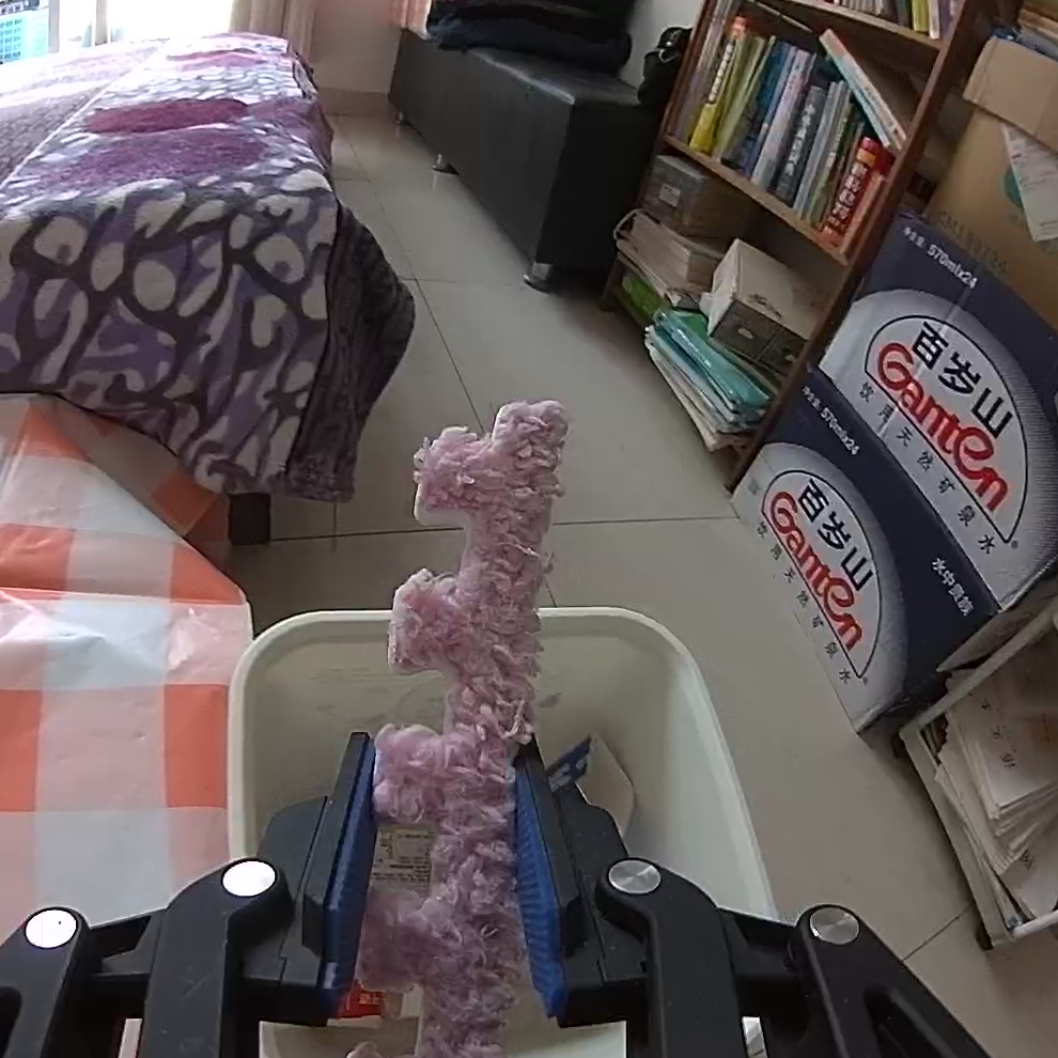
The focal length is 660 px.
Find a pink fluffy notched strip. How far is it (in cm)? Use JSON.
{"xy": [486, 547], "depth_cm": 13.2}
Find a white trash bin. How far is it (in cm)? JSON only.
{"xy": [285, 655], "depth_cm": 28.7}
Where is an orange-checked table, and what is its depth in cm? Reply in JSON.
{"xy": [28, 569], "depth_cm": 28.7}
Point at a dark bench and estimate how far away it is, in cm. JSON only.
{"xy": [519, 122], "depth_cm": 97.6}
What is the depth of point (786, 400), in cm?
71.3
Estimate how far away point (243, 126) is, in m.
0.487
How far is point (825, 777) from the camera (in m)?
0.594
